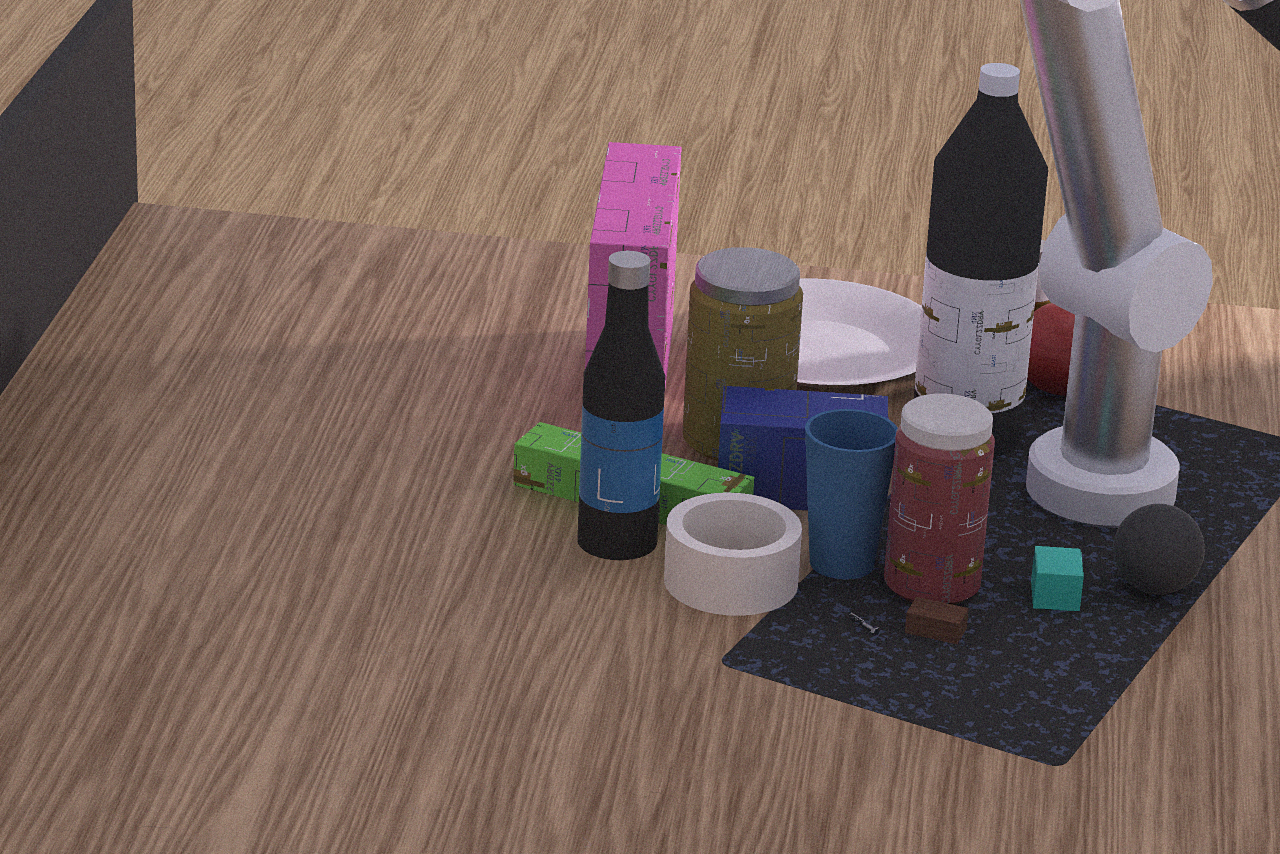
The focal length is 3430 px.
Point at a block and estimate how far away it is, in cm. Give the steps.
Position in the image: (936, 620)
Edges: (906, 614), (966, 626)
Span in pixels = √((966 − 906)² + (626 − 614)²) = 61 px
Physical span ≈ 4.4 cm
Depth = focal length × physical span ÷ span in pixels = 3430 × 4.4 ÷ 61 = 247.4 cm
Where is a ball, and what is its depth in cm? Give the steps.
Position in the image: (1158, 549)
Edges: (1127, 517), (1190, 580)
Span in pixels = √((1190 − 1127)² + (580 − 517)²) = 89 px
Physical span ≈ 6.5 cm
Depth = focal length × physical span ÷ span in pixels = 3430 × 6.5 ÷ 89 = 250.5 cm
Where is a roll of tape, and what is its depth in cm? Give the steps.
Position in the image: (732, 553)
Edges: (665, 550), (799, 557)
Span in pixels = √((799 − 665)² + (557 − 550)²) = 134 px
Physical span ≈ 9.7 cm
Depth = focal length × physical span ÷ span in pixels = 3430 × 9.7 ÷ 134 = 248.3 cm
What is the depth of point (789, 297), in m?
2.64
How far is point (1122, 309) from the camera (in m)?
2.53
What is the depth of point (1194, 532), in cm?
249.9
